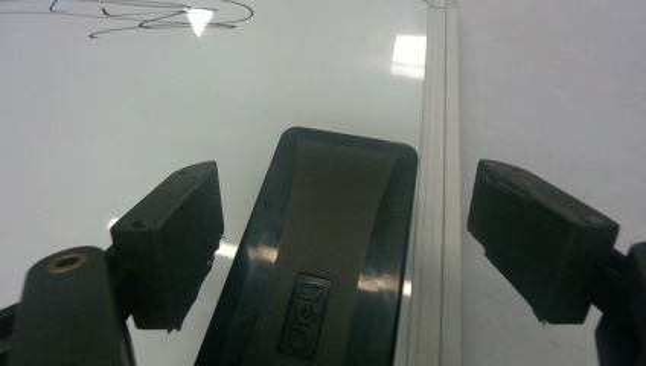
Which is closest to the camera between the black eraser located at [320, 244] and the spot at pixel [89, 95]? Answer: The black eraser located at [320, 244].
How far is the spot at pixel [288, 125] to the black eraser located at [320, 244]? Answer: Around 84 mm, point to point.
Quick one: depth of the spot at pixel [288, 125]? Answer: 167 mm.
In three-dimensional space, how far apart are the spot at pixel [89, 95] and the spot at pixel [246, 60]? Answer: ~88 mm
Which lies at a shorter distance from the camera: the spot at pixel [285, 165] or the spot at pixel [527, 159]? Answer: Closer: the spot at pixel [285, 165]
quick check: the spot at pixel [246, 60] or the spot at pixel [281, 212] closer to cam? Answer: The closer one is the spot at pixel [281, 212].
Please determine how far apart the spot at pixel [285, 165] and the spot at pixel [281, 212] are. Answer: Around 18 mm.
